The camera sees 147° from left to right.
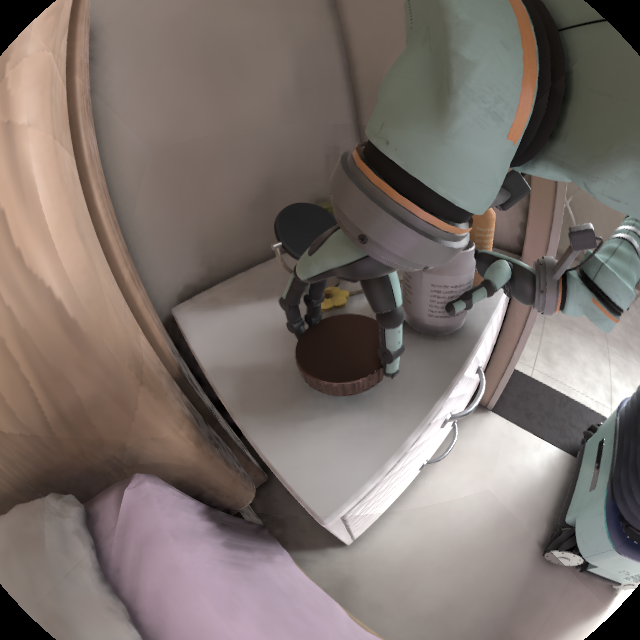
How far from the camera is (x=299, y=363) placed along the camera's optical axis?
0.19 metres

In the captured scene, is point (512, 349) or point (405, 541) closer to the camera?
point (405, 541)

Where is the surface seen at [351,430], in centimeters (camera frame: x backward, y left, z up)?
(-18.3, -2.5, -8.7)

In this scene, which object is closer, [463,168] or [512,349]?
[463,168]

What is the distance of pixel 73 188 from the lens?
0.361 feet

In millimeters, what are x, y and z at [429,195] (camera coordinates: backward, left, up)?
(-68, -35, 40)

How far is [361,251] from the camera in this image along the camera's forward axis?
0.327 feet

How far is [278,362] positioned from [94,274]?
19.5cm

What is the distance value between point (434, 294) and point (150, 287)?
0.45 m

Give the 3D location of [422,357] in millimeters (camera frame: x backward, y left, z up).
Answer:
(-234, -102, -37)

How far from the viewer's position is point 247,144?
388 millimetres

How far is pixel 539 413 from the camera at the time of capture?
526 mm

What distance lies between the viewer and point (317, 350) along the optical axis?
201 mm

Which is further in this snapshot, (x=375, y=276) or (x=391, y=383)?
(x=391, y=383)

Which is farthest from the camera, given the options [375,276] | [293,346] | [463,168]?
[293,346]

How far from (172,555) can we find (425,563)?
21.26 inches

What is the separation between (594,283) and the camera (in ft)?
0.44

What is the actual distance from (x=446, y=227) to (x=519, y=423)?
78.7cm

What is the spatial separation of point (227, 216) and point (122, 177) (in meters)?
0.22

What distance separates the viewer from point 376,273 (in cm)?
10.8

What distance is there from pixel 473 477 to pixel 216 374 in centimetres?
63.5

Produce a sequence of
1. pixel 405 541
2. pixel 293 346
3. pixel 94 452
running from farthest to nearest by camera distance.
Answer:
pixel 405 541 → pixel 293 346 → pixel 94 452

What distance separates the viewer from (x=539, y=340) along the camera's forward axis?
0.76m
